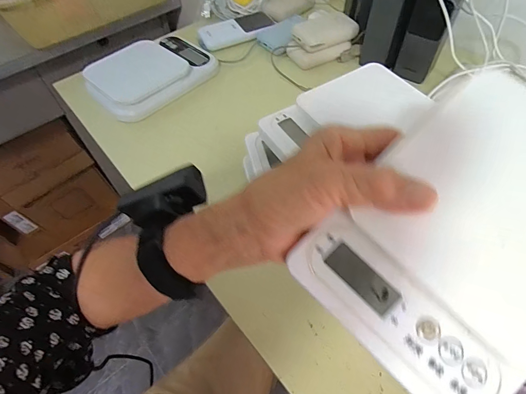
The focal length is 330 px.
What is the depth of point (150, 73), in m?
0.53
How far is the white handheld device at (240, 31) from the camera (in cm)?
61.6
